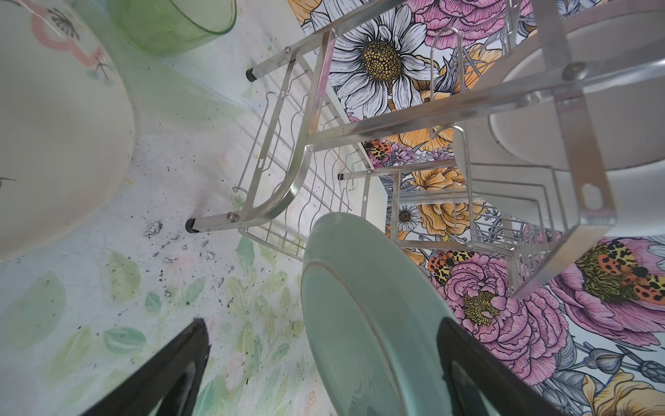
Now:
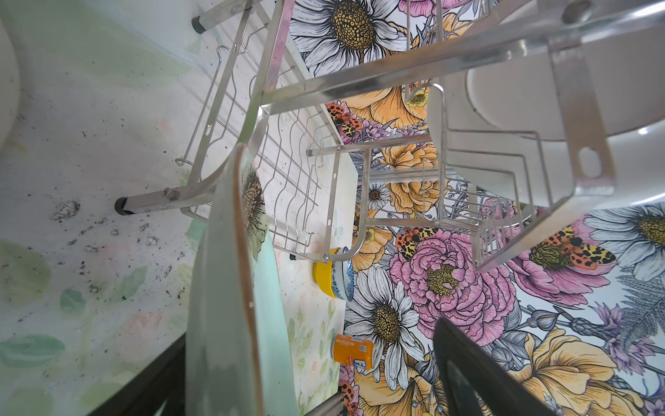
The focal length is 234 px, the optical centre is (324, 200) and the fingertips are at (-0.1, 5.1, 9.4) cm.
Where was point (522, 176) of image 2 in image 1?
[544, 204]
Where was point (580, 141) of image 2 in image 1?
[583, 178]
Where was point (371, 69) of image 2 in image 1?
[400, 114]
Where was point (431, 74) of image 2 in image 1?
[453, 118]
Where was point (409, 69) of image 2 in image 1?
[433, 116]
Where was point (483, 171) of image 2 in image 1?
[508, 199]
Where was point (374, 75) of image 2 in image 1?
[403, 120]
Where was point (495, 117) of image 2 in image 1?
[517, 149]
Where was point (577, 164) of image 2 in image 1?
[581, 198]
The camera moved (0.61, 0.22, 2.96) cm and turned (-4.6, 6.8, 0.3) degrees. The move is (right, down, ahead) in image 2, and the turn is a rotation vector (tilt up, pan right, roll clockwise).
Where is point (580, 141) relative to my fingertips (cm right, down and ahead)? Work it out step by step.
Same point in image 1: (583, 178)
Lens distortion: small
Corrected for the turn = (583, 178) rotated by (4.6, -6.8, -0.3) degrees = (530, 161)
Shift in x = 530 - 580 = -50 px
Pixels from centre = 530 - 324 = 206 px
Depth = (focal length · move right - pixels from centre · move ahead) / shift = (234 · 0.61 - 206 · 2.96) / (-50) = (142.74 - 609.76) / (-50) = -467.02 / (-50) = 9.3 cm
Right of the camera ≈ 10.3 cm
Down from the camera ≈ -2.2 cm
From the fingertips = (right, down, depth) - fingertips = (10.3, -2.2, 9.3) - (-0.1, 5.1, 9.4) = (10.4, -7.3, -0.1) cm
Is that point where the fingertips would close? no
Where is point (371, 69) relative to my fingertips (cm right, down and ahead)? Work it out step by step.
Same point in image 1: (400, 114)
Lens distortion: small
Corrected for the turn = (400, 114) rotated by (4.6, -6.8, -0.3) degrees = (372, 95)
Shift in y = 95 - 69 = 26 px
Pixels from centre = 95 - 200 = -105 px
Depth = (focal length · move down - pixels from centre · move ahead) / shift = (234 · 0.22 - (-105) · 2.96) / 26 = (51.48 - (-310.8)) / 26 = 362.28 / 26 = 13.9 cm
Right of the camera ≈ 2.8 cm
Down from the camera ≈ -7.3 cm
From the fingertips = (right, down, depth) - fingertips = (2.8, -7.3, 13.9) - (-0.1, 5.1, 9.4) = (2.9, -12.4, 4.5) cm
Is that point where the fingertips would close? no
